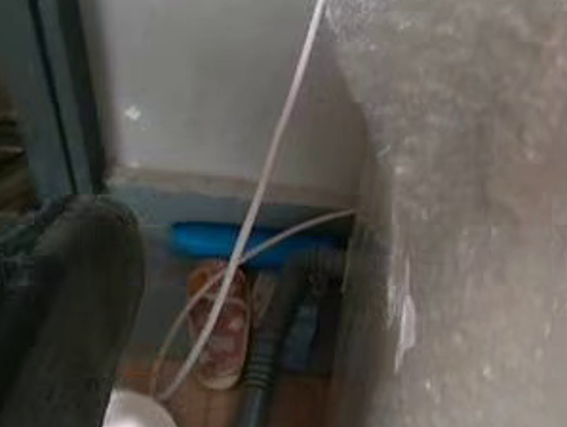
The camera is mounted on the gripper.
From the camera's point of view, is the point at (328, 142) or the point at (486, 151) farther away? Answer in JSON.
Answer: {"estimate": "point at (328, 142)"}
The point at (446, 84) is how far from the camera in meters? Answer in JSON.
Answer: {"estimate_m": 0.166}
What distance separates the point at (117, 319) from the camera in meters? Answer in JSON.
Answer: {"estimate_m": 0.095}
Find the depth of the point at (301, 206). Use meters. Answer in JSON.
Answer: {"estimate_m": 0.923}
